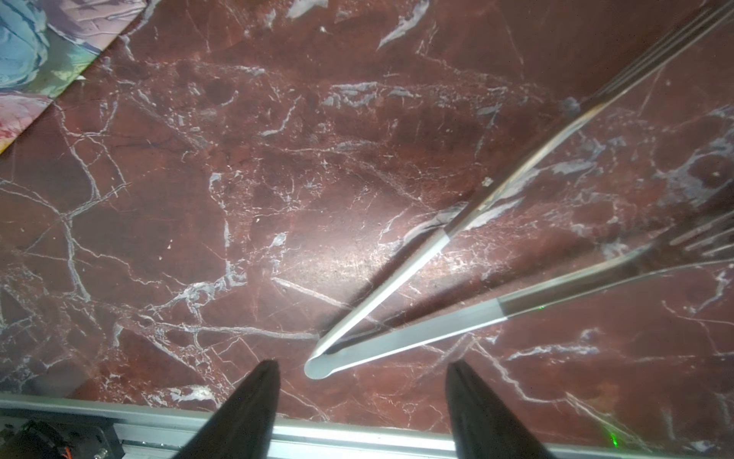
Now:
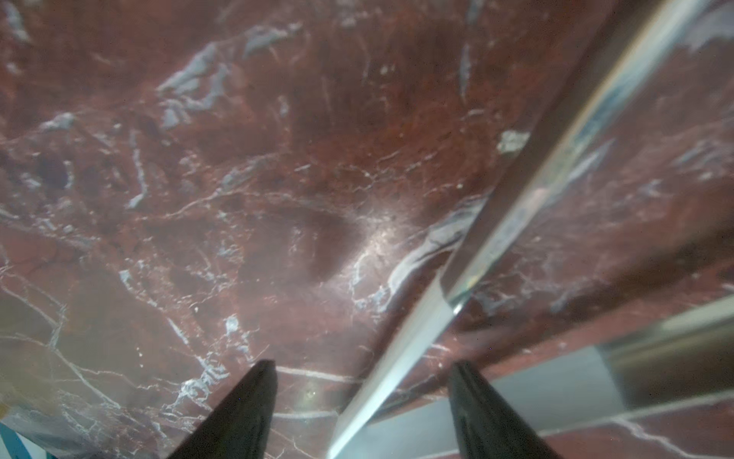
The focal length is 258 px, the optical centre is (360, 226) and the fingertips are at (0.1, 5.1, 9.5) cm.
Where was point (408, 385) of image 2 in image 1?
[384, 318]
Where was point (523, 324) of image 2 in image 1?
[466, 283]
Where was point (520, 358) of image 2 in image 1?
[457, 306]
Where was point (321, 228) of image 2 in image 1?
[381, 191]
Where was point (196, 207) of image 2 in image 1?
[310, 152]
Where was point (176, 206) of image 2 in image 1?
[296, 147]
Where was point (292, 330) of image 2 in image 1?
[324, 255]
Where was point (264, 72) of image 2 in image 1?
[393, 105]
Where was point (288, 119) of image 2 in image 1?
[394, 130]
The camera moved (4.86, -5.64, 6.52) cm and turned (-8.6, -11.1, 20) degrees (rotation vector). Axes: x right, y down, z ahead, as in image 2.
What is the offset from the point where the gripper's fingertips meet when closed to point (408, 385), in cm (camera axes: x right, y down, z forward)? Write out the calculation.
Same point in image 1: (384, 318)
Lens distortion: small
Corrected for the turn = (384, 318) rotated by (8.6, 11.1, -20) degrees = (457, 258)
Shift in y = 258 - 385 = -127 px
Pixels from centre = 258 - 226 = 32 px
Depth = (focal length * move down - pixels from centre * move ahead) / shift = (258 * (-5.64) - 32 * 6.52) / (-127) = (-1455.12 - 208.64) / (-127) = -1663.76 / (-127) = 13.1 cm
Right of the camera ~ 2.4 cm
Down from the camera ~ 7.6 cm
Offset = (right, down, depth) - fingertips = (2.4, 7.6, 13.1) - (0.1, 5.1, 9.5) = (2.3, 2.5, 3.6) cm
Between the fingers? no
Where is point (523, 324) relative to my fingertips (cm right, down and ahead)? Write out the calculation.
Same point in image 1: (466, 283)
Lens distortion: small
Corrected for the turn = (466, 283) rotated by (8.6, 11.1, -20) degrees = (536, 196)
Shift in y = 196 - 324 = -128 px
Pixels from centre = 196 - 226 = -30 px
Depth = (focal length * move down - pixels from centre * move ahead) / shift = (258 * (-5.64) - (-30) * 6.52) / (-128) = (-1455.12 - (-195.6)) / (-128) = -1259.52 / (-128) = 9.8 cm
Right of the camera ~ 6.2 cm
Down from the camera ~ 3.5 cm
Offset = (right, down, depth) - fingertips = (6.2, 3.5, 9.8) - (0.1, 5.1, 9.5) = (6.1, -1.6, 0.3) cm
Between the fingers? no
